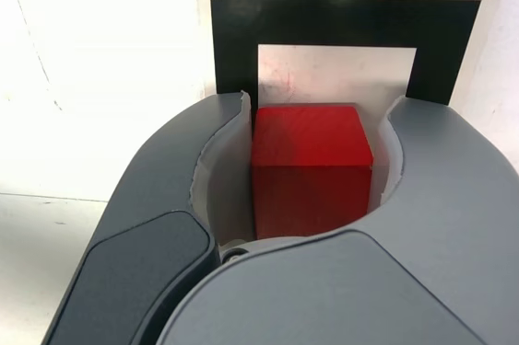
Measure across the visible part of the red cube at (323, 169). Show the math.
Physical size ≈ 3.8 cm
Edge pixels: (253, 173), (370, 167)
Size in the image = √((370 - 253)² + (173 - 167)²) = 117 px
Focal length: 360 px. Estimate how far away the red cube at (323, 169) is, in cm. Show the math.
Depth = focal length · physical size / size in the image = 360 · 3.8 / 117 = 11.7 cm
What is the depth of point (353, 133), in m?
0.129
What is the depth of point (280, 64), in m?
0.147
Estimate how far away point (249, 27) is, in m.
0.140
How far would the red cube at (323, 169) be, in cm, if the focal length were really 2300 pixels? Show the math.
Depth = focal length · physical size / size in the image = 2300 · 3.8 / 117 = 74.7 cm
